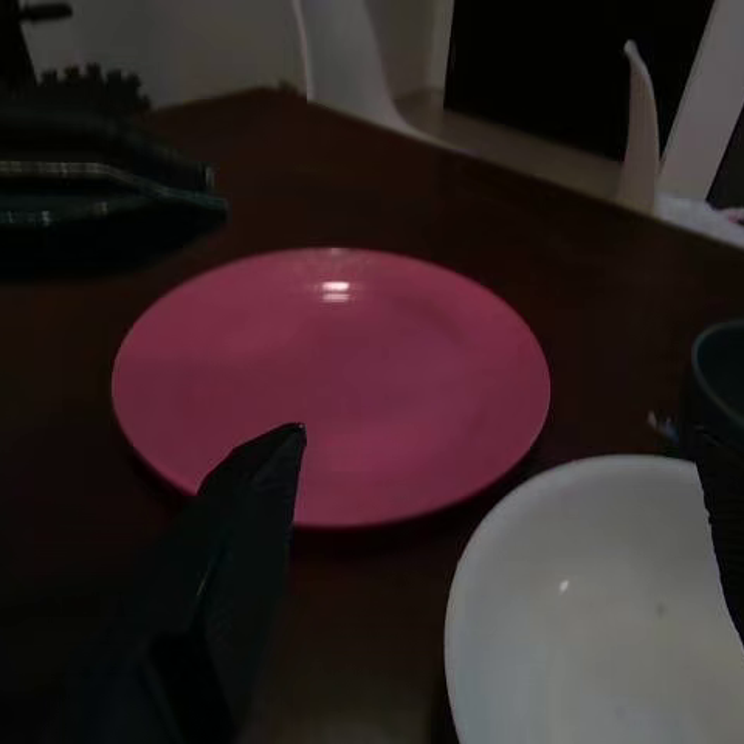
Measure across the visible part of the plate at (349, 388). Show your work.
Real span ≈ 19.9 cm
Endpoints: (112, 388), (547, 388)
Span in pixels = 547 - 112 = 435 px
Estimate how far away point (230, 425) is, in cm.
27.7
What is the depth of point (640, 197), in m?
0.858
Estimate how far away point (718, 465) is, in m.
0.097
